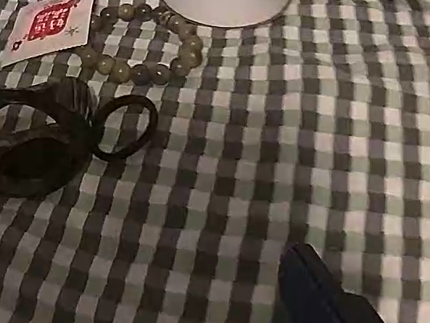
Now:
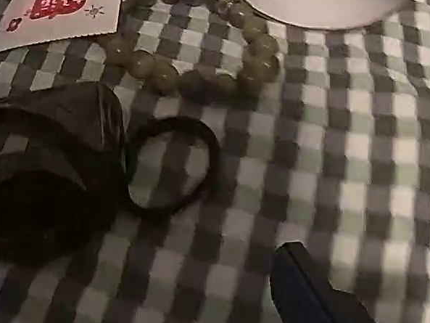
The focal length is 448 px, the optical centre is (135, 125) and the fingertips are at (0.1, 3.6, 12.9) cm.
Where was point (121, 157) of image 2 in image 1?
[93, 125]
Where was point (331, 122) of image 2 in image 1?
[237, 88]
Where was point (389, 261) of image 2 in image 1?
[279, 176]
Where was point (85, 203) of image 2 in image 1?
[70, 156]
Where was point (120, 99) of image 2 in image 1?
[92, 88]
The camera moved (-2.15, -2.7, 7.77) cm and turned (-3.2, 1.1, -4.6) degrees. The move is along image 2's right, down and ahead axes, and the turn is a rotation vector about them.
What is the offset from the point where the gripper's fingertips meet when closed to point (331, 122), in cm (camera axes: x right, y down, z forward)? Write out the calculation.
In image 1: (237, 88)
Lens distortion: too large to triangulate
Depth ≈ 15.7 cm
Right of the camera ≈ 7.3 cm
Down from the camera ≈ -0.1 cm
From the fingertips = (right, down, depth) − fingertips = (7.3, -0.1, 15.7) − (0.1, 3.6, 12.9) = (7.2, -3.7, 2.8) cm
Would closing now pinch that exact spot? no
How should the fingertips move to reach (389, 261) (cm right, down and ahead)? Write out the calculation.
In image 1: (279, 176)
Lens distortion: too large to triangulate
Depth ≈ 12.5 cm
Right of the camera ≈ 8.3 cm
Down from the camera ≈ 4.5 cm
From the fingertips = (right, down, depth) − fingertips = (8.3, 4.5, 12.5) − (0.1, 3.6, 12.9) = (8.2, 0.9, -0.4) cm
Would closing now pinch that exact spot? no
